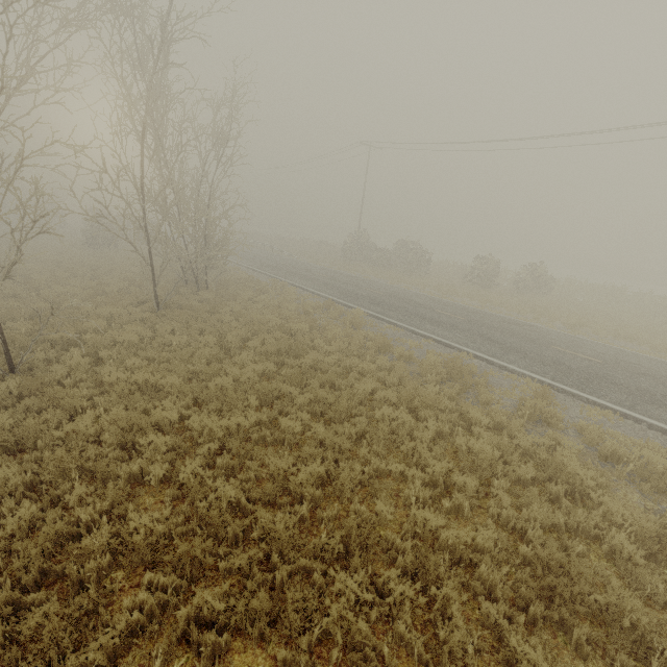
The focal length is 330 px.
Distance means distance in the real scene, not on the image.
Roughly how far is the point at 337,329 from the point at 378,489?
24.5 ft

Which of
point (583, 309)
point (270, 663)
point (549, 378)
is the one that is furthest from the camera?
point (583, 309)

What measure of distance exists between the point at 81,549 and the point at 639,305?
113 feet

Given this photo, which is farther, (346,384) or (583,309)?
(583,309)

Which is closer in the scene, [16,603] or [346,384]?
[16,603]

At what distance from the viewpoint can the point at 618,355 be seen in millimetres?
13570

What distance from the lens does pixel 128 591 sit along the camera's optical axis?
427 cm

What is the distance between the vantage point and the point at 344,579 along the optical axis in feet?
14.0

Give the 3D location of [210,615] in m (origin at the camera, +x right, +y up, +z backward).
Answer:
(-1.46, -3.33, -3.94)

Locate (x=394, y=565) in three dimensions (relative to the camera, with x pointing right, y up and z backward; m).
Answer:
(0.90, -3.41, -4.90)

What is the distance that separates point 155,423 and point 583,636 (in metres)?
7.33

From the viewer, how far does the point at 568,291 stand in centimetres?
2766

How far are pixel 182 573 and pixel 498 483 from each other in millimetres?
5419

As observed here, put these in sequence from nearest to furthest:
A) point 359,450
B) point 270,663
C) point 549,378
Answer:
1. point 270,663
2. point 359,450
3. point 549,378

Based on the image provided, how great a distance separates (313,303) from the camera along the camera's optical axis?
56.4ft

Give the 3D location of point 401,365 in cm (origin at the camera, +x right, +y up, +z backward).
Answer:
(211, -98, -1032)

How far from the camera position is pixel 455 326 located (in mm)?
15578

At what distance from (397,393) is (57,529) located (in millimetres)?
7692

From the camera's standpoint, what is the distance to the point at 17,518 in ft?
14.9

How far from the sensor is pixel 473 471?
6699 millimetres

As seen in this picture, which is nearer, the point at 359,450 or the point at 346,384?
the point at 359,450

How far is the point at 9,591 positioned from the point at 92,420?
3570 millimetres

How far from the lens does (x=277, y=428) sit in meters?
7.72
